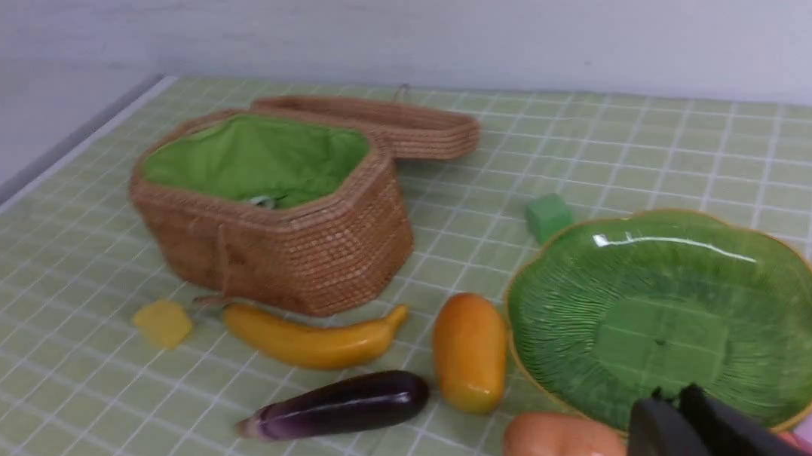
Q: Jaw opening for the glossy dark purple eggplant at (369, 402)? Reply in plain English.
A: The real-world width of the glossy dark purple eggplant at (369, 402) is close to 3.9 centimeters.
